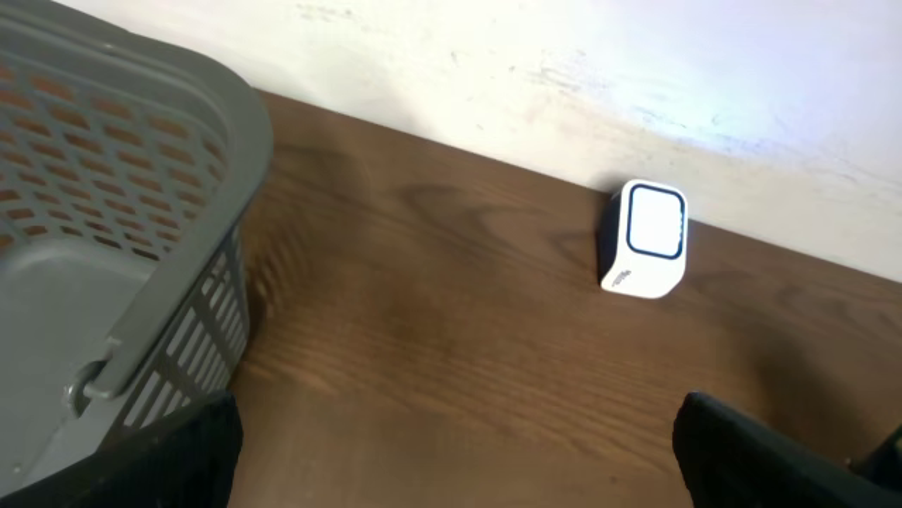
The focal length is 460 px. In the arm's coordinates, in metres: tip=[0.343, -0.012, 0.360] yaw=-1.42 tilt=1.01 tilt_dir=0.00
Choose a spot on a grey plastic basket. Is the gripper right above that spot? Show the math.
Grey plastic basket: pixel (136, 133)
Spot straight below the gripper: (354, 499)
Gap right in the picture: about -0.184 m
Gap up in the picture: about 0.210 m
Picture right, in the arm's axes = (cos(yaw), sin(yaw)) = (cos(-1.42), sin(-1.42)) = (0.150, -0.989)
Picture up, in the arm's axes = (-sin(yaw), cos(yaw)) = (0.989, 0.150)
Move = gap right * picture right + gap up * picture up = -0.184 * (0.150, -0.989) + 0.210 * (0.989, 0.150) = (0.180, 0.213) m
New position = tip + move = (0.343, -0.012) + (0.180, 0.213) = (0.523, 0.201) m
Length of the move = sqrt(0.180^2 + 0.213^2) = 0.279 m
Lined up (within 0.02 m)? 0.279 >= 0.02, so no
